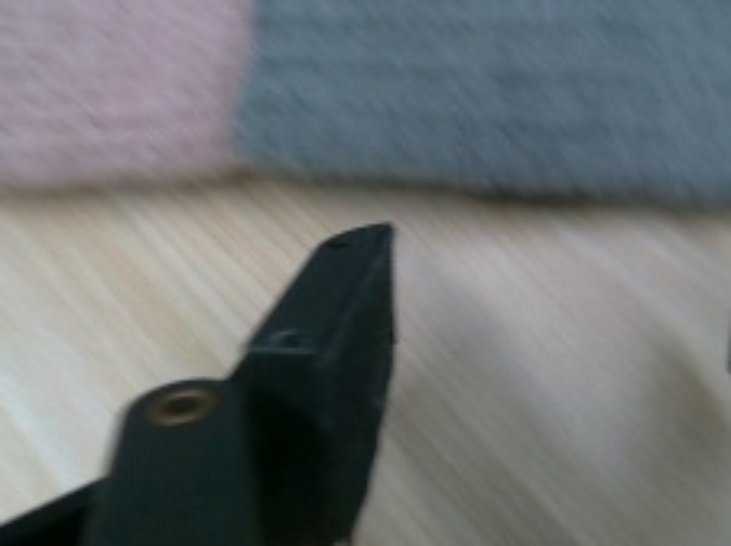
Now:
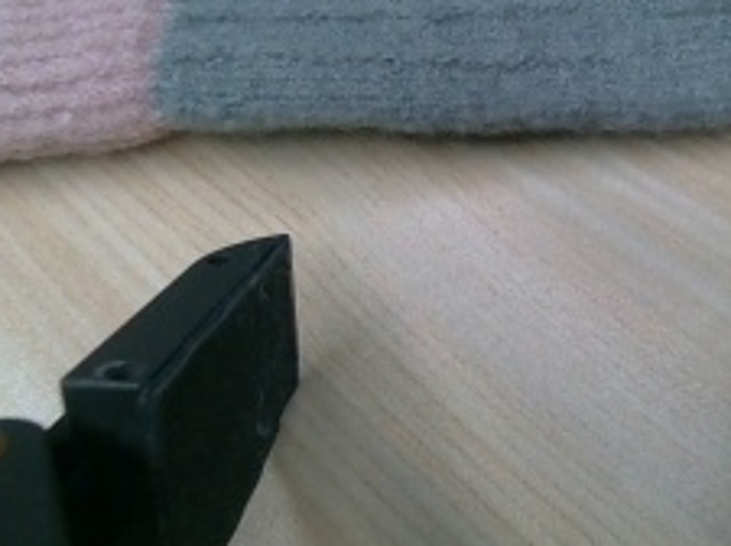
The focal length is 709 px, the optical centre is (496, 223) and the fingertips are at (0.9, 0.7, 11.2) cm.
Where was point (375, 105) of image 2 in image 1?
[441, 162]
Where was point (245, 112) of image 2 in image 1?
[318, 159]
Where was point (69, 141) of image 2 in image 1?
[150, 176]
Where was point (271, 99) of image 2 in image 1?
[343, 147]
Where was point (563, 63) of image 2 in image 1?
[620, 132]
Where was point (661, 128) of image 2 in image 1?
[708, 202]
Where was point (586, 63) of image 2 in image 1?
[641, 133]
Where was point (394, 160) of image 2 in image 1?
[455, 215]
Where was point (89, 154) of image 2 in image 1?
[166, 189]
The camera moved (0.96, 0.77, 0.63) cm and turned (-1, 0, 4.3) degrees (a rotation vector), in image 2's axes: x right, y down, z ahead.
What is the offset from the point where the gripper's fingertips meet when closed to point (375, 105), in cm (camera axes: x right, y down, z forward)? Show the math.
Same point in image 1: (441, 162)
Lens distortion: small
Corrected for the turn = (441, 162) rotated by (1, 0, -4.3) degrees = (436, 154)
Shift in x = 436 − 375 = 61 px
Pixels from centre = 436 − 496 = -60 px
Depth = (focal length × move right − pixels from centre × move ahead) / shift = (709 × 0.96 − (-60) × 0.63) / 61 = (680.64 − (-37.8)) / 61 = 718.44 / 61 = 11.8 cm
Right of the camera = (x − centre x) × depth / focal length = (375 − 496) × 11.8 / 709 = -2.0 cm
Down from the camera = (y − centre y) × depth / focal length = (105 − 223) × 11.8 / 709 = -2.0 cm
From the fingertips = (right, down, depth) − fingertips = (-2.0, -2.0, 11.8) − (0.9, 0.7, 11.2) = (-2.9, -2.7, 0.6) cm
Would closing now pinch that exact spot? no
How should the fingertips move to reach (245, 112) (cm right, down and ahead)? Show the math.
Same point in image 1: (318, 159)
Lens distortion: small
Corrected for the turn = (318, 159) rotated by (1, 0, -4.3) degrees = (313, 160)
Shift in x = 313 − 245 = 68 px
Pixels from centre = 313 − 496 = -183 px
Depth = (focal length × move right − pixels from centre × move ahead) / shift = (709 × 0.96 − (-183) × 0.63) / 68 = (680.64 − (-115.29)) / 68 = 795.93 / 68 = 11.7 cm
Right of the camera = (x − centre x) × depth / focal length = (245 − 496) × 11.7 / 709 = -4.1 cm
Down from the camera = (y − centre y) × depth / focal length = (112 − 223) × 11.7 / 709 = -1.8 cm
From the fingertips = (right, down, depth) − fingertips = (-4.1, -1.8, 11.7) − (0.9, 0.7, 11.2) = (-5.0, -2.5, 0.5) cm
Would closing now pinch that exact spot? no
